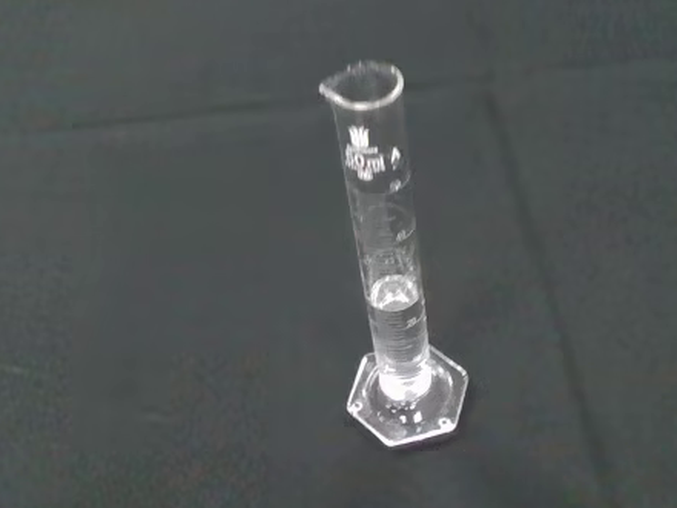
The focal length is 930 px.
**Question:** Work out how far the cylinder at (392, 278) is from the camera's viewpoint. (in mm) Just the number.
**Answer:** 398

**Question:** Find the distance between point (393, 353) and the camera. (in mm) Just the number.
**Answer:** 432

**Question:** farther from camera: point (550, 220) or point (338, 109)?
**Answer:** point (550, 220)

